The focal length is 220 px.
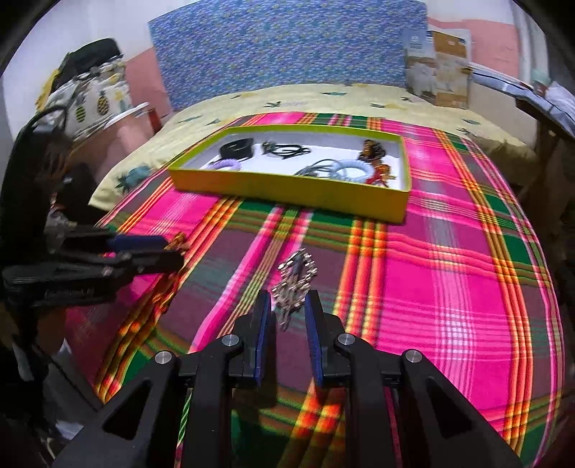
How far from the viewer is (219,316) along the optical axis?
0.13 metres

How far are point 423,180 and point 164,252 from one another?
27.6cm

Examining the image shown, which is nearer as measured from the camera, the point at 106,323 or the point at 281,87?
the point at 106,323

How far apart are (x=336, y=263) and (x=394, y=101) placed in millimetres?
1177

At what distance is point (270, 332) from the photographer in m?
0.12

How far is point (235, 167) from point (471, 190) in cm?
30.4

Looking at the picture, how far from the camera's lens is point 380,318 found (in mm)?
121

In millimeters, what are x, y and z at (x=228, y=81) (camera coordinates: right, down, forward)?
(-388, -1072, 1167)

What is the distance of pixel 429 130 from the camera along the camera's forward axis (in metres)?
0.34

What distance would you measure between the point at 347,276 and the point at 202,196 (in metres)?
0.18

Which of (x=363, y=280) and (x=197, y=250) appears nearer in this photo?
(x=363, y=280)

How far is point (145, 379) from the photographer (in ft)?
0.17

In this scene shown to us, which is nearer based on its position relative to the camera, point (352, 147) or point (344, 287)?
point (344, 287)

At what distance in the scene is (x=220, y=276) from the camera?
160 millimetres

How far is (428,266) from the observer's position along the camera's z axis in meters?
0.14

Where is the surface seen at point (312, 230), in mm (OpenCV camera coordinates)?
(22, -9, 183)

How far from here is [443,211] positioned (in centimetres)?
18.1

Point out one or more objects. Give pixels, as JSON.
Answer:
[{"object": "blue flowered headboard", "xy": [287, 47]}]
